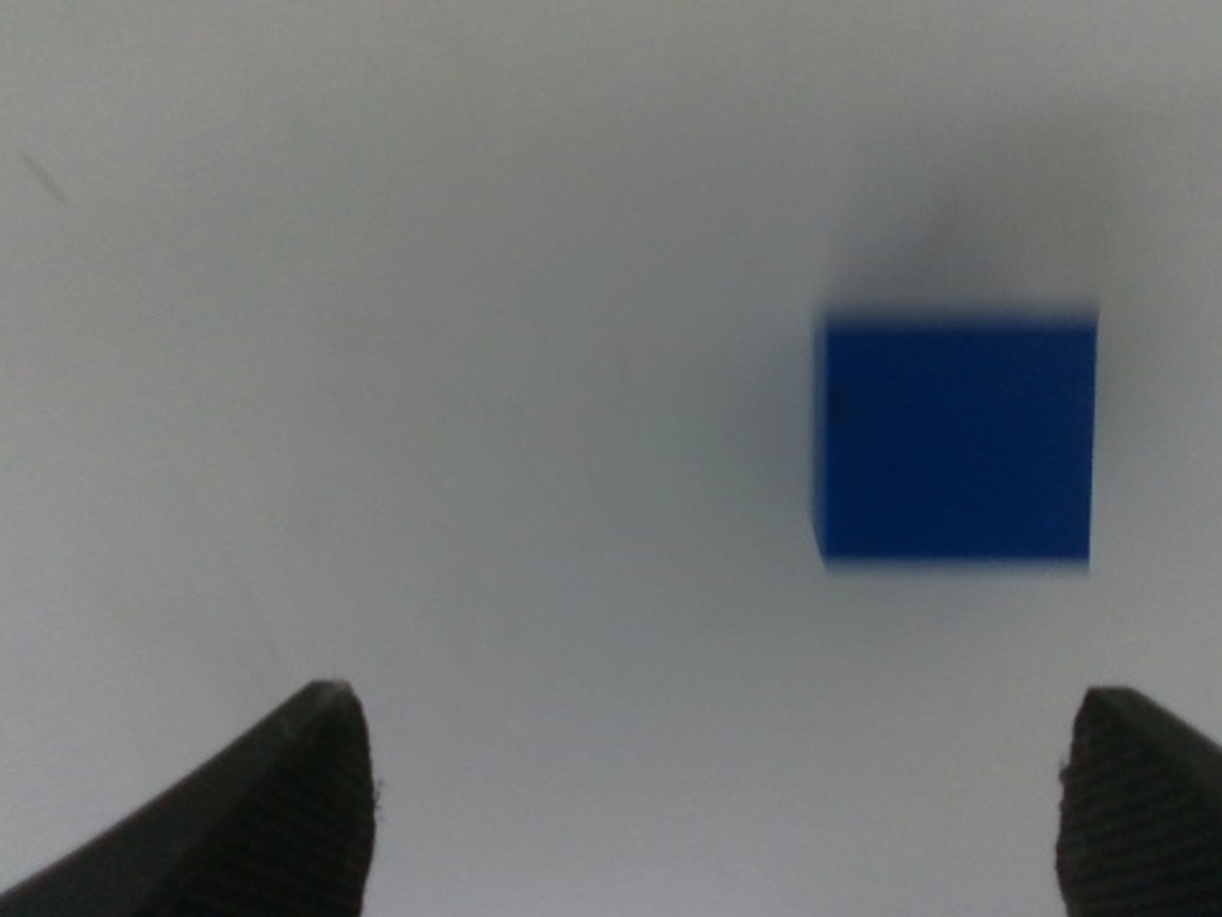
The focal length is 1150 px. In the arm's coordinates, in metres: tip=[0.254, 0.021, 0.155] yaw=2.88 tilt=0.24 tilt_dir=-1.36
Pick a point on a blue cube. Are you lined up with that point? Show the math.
Blue cube: pixel (955, 396)
Spot straight below the gripper: (758, 501)
Offset right in the picture ≈ 0.038 m
Offset up in the picture ≈ 0.030 m
Picture right, in the arm's axes = (cos(yaw), sin(yaw)) = (cos(2.88), sin(2.88)) = (-0.966, 0.259)
Picture up, in the arm's axes = (-sin(yaw), cos(yaw)) = (-0.259, -0.966)
Move = offset right · picture right + offset up · picture up = 0.038 · (-0.966, 0.259) + 0.030 · (-0.259, -0.966) = (-0.044, -0.019) m
Target = tip + move = (0.254, 0.021) + (-0.044, -0.019) = (0.210, 0.002) m
Distance to move = √((-0.044)² + (-0.019)²) = 0.048 m
Lined up (within 0.02 m)? 0.048 ≥ 0.02, so no
